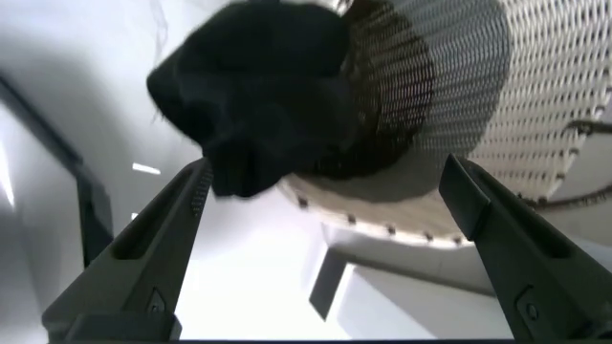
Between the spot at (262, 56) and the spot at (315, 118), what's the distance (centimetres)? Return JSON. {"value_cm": 5.8}
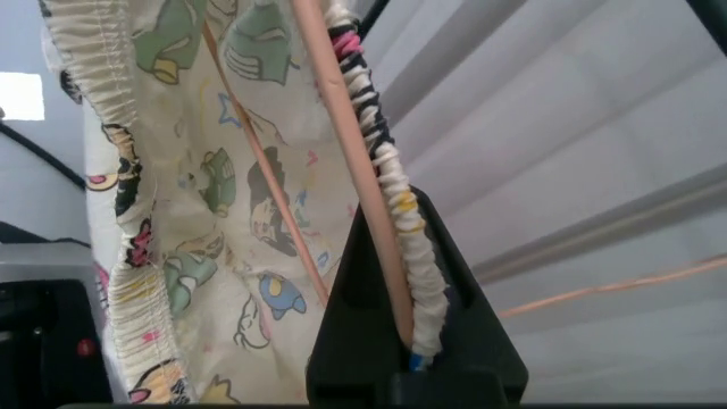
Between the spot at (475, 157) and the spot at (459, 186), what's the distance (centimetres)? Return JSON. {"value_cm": 10.1}
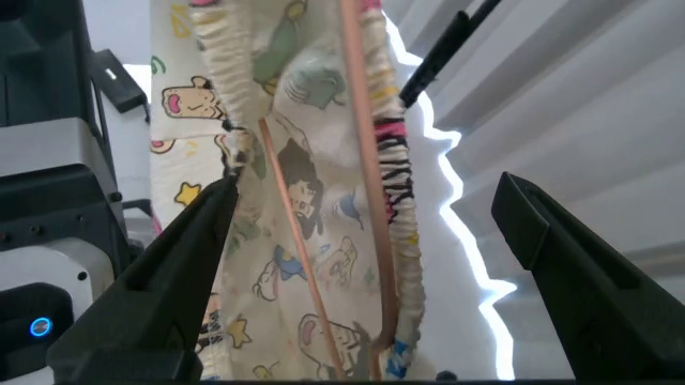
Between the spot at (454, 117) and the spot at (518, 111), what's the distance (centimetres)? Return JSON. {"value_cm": 28.1}
